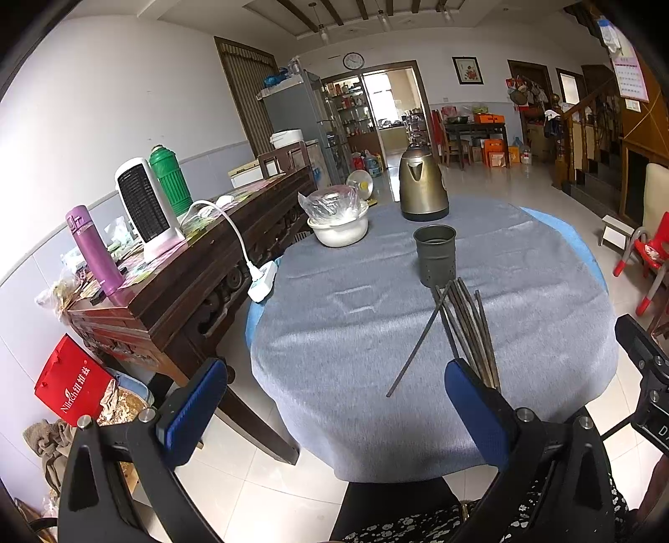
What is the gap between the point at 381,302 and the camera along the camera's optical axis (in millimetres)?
485

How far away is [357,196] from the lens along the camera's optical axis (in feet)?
2.37

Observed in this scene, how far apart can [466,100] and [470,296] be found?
4867mm

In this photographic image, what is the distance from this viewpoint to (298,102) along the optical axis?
263.5 centimetres

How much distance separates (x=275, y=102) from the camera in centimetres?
267.2

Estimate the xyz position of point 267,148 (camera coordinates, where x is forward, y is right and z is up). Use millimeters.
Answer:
(2848, -870, 1753)

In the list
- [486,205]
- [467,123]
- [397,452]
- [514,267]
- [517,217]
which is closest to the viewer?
[397,452]

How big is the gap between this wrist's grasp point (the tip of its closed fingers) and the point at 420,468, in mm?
238

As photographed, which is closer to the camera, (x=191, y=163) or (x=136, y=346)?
(x=136, y=346)

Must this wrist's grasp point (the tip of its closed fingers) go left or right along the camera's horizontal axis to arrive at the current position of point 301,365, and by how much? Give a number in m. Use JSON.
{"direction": "left", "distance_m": 0.057}

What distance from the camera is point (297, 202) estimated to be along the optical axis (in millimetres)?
1019

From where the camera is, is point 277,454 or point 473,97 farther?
point 473,97

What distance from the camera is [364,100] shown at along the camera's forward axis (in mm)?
3704

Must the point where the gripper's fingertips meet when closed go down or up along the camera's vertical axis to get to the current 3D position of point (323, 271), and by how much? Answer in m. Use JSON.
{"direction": "up", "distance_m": 0.072}

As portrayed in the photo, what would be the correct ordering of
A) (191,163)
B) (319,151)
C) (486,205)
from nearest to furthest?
(486,205)
(191,163)
(319,151)

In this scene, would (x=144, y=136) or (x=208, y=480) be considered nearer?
(x=208, y=480)

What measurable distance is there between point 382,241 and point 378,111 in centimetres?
450.5

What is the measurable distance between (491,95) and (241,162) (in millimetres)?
4422

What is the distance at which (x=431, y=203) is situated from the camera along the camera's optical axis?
71.3 cm

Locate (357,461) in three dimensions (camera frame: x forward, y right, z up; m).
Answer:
(0.272, 0.028, -0.225)

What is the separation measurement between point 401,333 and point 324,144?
10.347 feet

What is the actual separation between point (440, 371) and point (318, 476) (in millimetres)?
793

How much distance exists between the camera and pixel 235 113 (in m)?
2.30

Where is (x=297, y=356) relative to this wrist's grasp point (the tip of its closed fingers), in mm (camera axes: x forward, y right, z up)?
(301, -66, -87)

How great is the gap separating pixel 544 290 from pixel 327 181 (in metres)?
2.76

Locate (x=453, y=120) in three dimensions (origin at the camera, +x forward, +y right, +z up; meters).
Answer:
(3.457, 2.064, 2.905)

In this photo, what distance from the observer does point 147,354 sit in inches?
18.19
